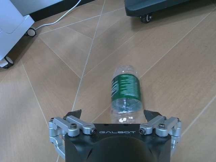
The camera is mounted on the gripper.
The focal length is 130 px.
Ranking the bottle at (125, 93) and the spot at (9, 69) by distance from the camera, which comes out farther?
The spot at (9, 69).
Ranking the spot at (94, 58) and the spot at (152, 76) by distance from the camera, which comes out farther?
The spot at (94, 58).
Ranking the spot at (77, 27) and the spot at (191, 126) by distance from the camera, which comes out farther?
The spot at (77, 27).
